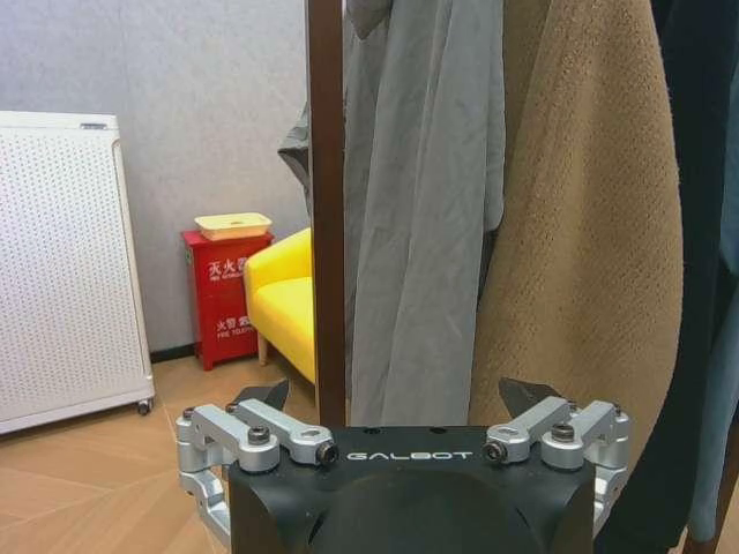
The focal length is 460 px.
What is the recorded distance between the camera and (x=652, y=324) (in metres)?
0.337

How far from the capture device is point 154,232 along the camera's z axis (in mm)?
1840

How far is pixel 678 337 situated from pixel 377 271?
26.3 centimetres

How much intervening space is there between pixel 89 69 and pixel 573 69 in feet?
5.981

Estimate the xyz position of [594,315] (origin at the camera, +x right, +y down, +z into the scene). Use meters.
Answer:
(0.169, 0.025, 0.345)

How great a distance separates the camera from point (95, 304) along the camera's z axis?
1395 mm

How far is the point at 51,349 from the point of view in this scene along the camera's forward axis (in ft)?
4.466

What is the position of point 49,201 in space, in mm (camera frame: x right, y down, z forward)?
(-912, -230, 1269)

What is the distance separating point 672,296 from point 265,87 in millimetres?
1945

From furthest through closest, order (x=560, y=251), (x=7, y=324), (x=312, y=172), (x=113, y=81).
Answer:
(x=113, y=81) > (x=7, y=324) > (x=312, y=172) > (x=560, y=251)

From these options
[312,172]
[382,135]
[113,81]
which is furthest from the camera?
[113,81]

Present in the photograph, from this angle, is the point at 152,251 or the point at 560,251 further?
the point at 152,251

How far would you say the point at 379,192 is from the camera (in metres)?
0.420

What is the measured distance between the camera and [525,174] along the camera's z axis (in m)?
0.320

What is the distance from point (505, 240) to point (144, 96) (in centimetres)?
180.7

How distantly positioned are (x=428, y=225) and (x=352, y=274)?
22.6 centimetres

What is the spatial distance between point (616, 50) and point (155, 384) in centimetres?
185.6

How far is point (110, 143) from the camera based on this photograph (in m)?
1.321

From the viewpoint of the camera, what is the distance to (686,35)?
1.123ft

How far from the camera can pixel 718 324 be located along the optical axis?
41.6 centimetres

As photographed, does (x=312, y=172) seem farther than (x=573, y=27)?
Yes

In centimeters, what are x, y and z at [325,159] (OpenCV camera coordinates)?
(-5.0, -13.2, 48.7)
